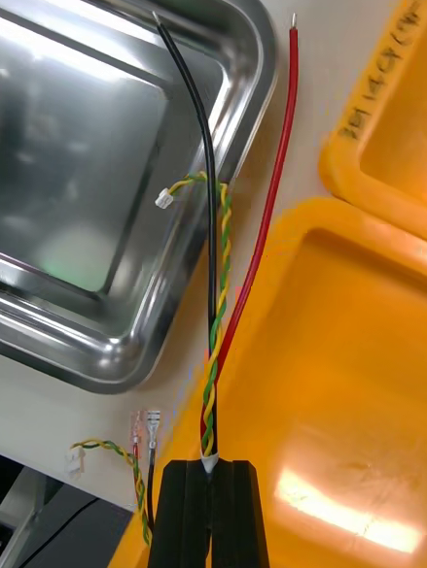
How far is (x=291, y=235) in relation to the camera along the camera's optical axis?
0.19 meters

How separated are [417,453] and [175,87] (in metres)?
0.31

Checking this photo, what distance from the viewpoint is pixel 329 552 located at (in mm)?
314

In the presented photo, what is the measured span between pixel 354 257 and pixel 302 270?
0.111 ft

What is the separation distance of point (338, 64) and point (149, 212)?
147mm

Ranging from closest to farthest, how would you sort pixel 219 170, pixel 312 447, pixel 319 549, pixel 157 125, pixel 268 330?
1. pixel 219 170
2. pixel 157 125
3. pixel 268 330
4. pixel 312 447
5. pixel 319 549

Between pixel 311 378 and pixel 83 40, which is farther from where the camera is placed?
pixel 311 378

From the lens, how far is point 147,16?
22.6cm

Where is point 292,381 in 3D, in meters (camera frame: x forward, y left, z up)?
(0.279, -0.057, -0.071)

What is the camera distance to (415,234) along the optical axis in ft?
0.61

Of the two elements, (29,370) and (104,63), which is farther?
(29,370)

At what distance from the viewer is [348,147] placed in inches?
6.95

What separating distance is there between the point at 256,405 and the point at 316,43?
243 millimetres

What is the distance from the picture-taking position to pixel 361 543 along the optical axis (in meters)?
0.31

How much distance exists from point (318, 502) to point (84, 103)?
339mm

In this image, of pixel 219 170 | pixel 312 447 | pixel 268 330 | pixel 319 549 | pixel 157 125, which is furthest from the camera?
pixel 319 549

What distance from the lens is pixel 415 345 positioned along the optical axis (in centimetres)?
26.4

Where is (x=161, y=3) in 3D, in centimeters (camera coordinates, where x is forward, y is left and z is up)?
(21.9, 3.0, 16.2)

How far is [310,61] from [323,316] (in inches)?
6.32

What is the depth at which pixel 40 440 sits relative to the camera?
314mm

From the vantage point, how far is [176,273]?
0.24 metres

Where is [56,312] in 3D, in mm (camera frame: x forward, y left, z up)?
(282, 116, -21)
